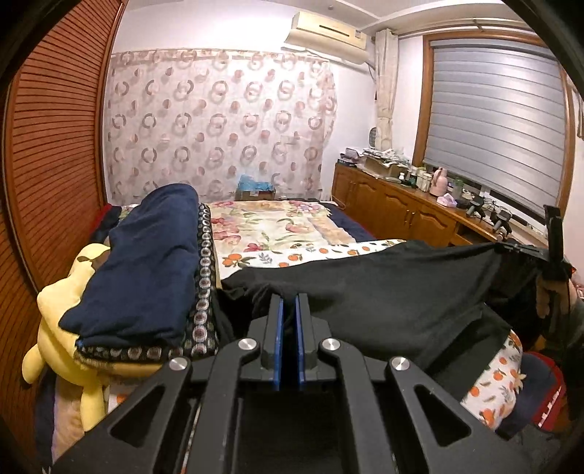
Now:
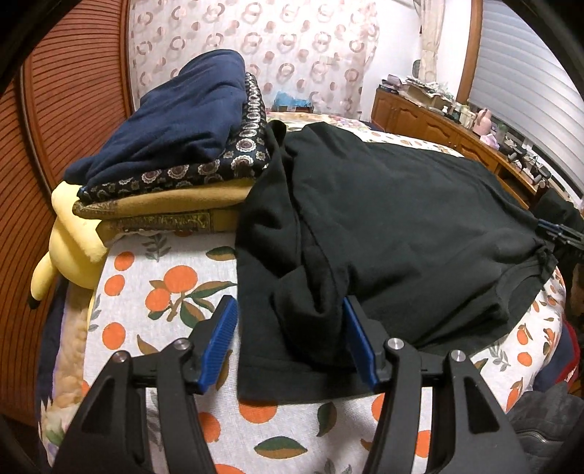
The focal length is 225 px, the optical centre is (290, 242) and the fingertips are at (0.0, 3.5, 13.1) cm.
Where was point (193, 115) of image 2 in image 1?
[156, 303]
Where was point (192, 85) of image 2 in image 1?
[151, 242]
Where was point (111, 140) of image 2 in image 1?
[91, 292]
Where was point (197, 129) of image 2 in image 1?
[162, 323]
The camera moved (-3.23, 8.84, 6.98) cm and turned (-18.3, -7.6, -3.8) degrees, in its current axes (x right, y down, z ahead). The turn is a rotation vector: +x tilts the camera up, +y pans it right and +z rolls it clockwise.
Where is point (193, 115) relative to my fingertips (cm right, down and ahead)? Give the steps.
In image 1: (156, 303)
Lens distortion: too large to triangulate
Depth ~ 15.1 cm
Right of the camera ~ -7.9 cm
Down from the camera ~ -10.4 cm
Offset = (right, down, depth) - fingertips = (-7.9, -10.4, 15.1) - (0.0, 3.5, 13.1) = (-7.9, -13.9, 2.0) cm
Between the fingers? no
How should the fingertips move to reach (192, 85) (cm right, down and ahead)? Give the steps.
In image 1: (151, 242)
Lens distortion: too large to triangulate
Depth ~ 19.8 cm
Right of the camera ~ -11.4 cm
Down from the camera ~ -18.5 cm
Offset = (right, down, depth) - fingertips = (-11.4, -18.5, 19.8) - (0.0, 3.5, 13.1) = (-11.4, -22.0, 6.7) cm
Between the fingers? no
